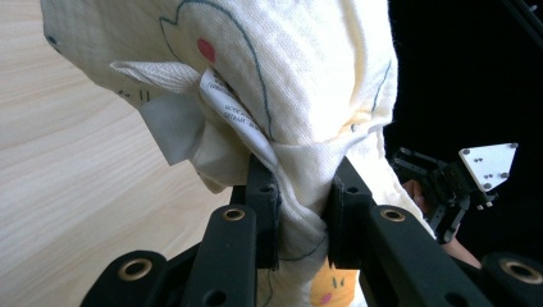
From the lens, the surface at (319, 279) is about 9 centimetres away.
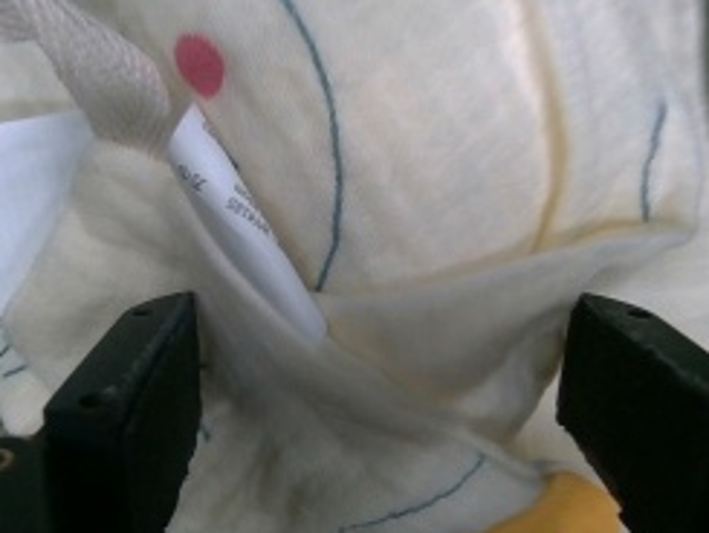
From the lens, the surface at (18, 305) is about 10 centimetres away.
